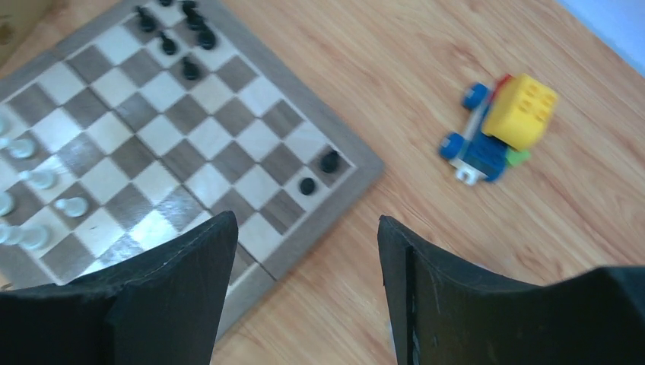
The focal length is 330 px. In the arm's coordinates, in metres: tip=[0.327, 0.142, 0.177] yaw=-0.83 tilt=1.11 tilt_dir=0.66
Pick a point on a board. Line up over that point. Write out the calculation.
Board: pixel (176, 150)
Going straight down, the gripper lands at: (291, 236)
Error right in the picture ≈ -0.102 m
Error up in the picture ≈ 0.074 m
Picture right, in the arm's axes = (cos(yaw), sin(yaw)) = (cos(-0.83), sin(-0.83)) = (0.675, -0.738)
Picture up, in the arm's axes = (-sin(yaw), cos(yaw)) = (0.738, 0.675)
Move = error right * picture right + error up * picture up = -0.102 * (0.675, -0.738) + 0.074 * (0.738, 0.675) = (-0.014, 0.125) m
Target = tip + move = (0.327, 0.142) + (-0.014, 0.125) = (0.313, 0.267) m
Distance to move = sqrt((-0.014)^2 + 0.125^2) = 0.126 m
Lined up to begin with (within 0.02 m)? 0.126 >= 0.02, so no
